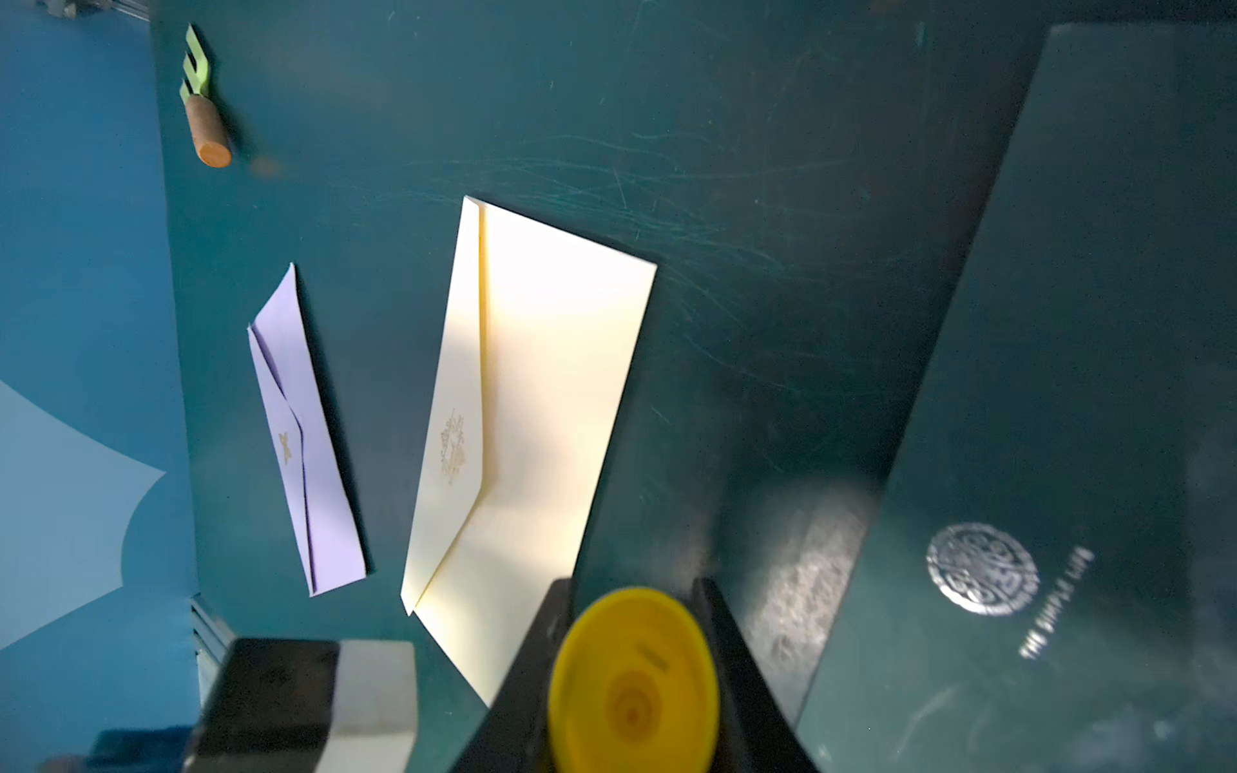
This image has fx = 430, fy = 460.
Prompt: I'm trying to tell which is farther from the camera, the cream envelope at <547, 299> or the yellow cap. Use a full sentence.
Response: Comparing the yellow cap and the cream envelope at <547, 299>, the more distant object is the cream envelope.

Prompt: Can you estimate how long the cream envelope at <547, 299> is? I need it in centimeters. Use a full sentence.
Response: The actual length of the cream envelope at <547, 299> is close to 22.1 centimetres.

